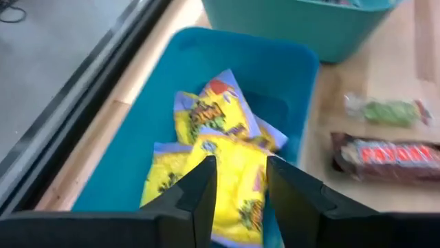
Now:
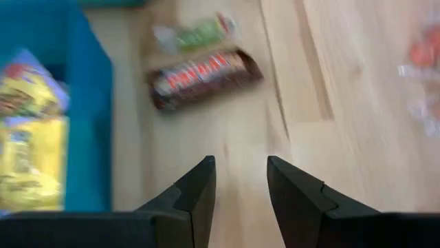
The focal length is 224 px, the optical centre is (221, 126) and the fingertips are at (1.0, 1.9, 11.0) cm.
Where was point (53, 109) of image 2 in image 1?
[241, 132]
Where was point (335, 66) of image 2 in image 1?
out of view
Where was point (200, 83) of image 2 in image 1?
[398, 167]
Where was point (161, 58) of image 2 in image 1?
[343, 120]
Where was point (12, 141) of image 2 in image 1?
[201, 148]
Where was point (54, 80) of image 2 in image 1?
[248, 107]
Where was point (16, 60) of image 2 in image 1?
[220, 78]
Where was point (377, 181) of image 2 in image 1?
out of view
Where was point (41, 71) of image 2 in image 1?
[238, 95]
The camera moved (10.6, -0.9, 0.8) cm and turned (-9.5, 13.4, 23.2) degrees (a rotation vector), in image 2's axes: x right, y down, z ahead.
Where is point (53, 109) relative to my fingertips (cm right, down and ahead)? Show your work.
Match in image 1: (241, 132)
Lens distortion: small
With the camera's turn undone = (241, 132) rotated by (9.5, -13.4, -23.2) degrees = (183, 98)
Shift in x = 183 - 53 = 130 px
Pixels from centre = 183 - 221 = -38 px
Depth = (focal length × move right - pixels from centre × move ahead) / shift = (224 × 10.6 - (-38) × 0.8) / 130 = (2374.4 - (-30.4)) / 130 = 2404.8 / 130 = 18.5 cm
Right of the camera ≈ -14.2 cm
Down from the camera ≈ -1.4 cm
Offset = (right, down, depth) - fingertips = (-14.2, -1.4, 18.5) - (1.0, 1.9, 11.0) = (-15.2, -3.3, 7.5) cm
If I closed now, would that point be between the fingertips? no
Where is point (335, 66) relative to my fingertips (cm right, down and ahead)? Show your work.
Match in image 1: out of view, so can't triangulate
Estimated depth ≈ 21.0 cm
Right of the camera = (x - centre x) × depth / focal length = (335 - 221) × 21.0 / 224 = 10.7 cm
Down from the camera = (y - centre y) × depth / focal length = (66 - 126) × 21.0 / 224 = -5.6 cm
Offset = (right, down, depth) - fingertips = (10.7, -5.6, 21.0) - (1.0, 1.9, 11.0) = (9.7, -7.5, 10.0) cm
If I closed now, would that point be between the fingertips? no
